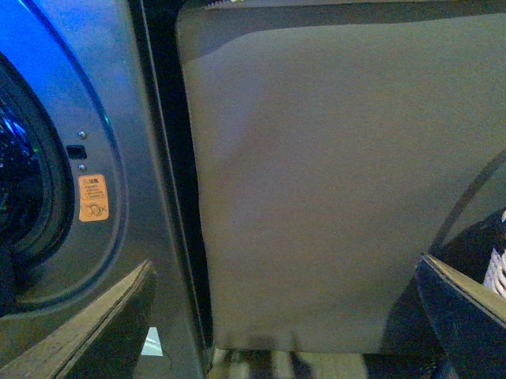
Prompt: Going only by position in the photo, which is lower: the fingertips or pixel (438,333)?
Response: pixel (438,333)

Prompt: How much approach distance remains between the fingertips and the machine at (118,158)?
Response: ~22.1 cm

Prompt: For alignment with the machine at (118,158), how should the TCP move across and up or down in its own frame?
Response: 14.7 cm left, 6.1 cm down

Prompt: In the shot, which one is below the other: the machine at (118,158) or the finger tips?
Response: the finger tips

